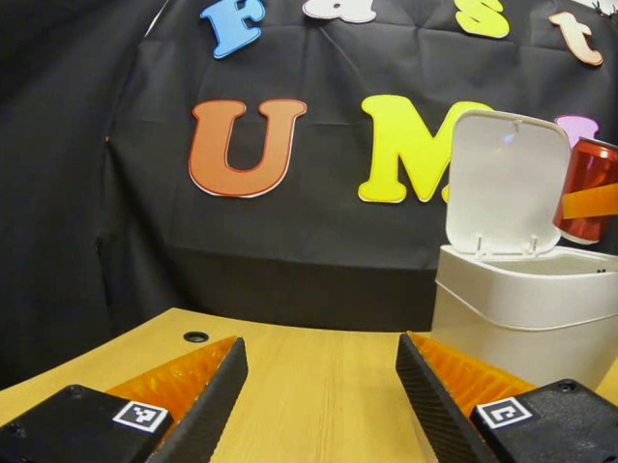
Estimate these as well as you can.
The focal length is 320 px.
Is the point at (398, 400) less than 0.8 meters out from the lens? Yes or no?
yes

Where along the depth axis is the white garbage bin at (537, 313), counting from the camera?
around 0.165 meters

At what distance from the camera does the bare wooden desktop at (319, 438) appear?
around 0.289 meters

the point at (134, 248) vs the point at (554, 308), which is further away
the point at (134, 248)

